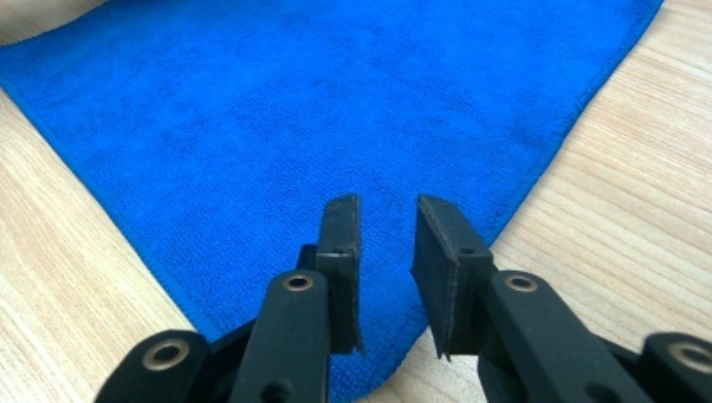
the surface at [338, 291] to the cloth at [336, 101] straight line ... 13.6 cm
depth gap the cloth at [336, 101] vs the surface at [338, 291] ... 11.6 cm
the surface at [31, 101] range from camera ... 20.9 cm
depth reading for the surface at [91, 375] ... 13.4 cm
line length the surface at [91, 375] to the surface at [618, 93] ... 26.3 cm
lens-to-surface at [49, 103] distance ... 20.7 cm
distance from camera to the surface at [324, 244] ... 7.8 cm
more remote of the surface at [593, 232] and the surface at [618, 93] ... The surface at [618, 93]
